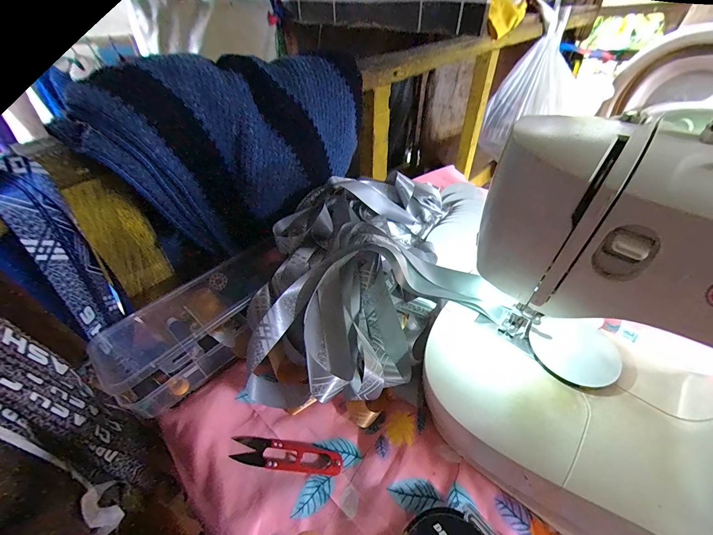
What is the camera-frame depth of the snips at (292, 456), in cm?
29.4
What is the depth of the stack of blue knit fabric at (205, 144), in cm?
38.0
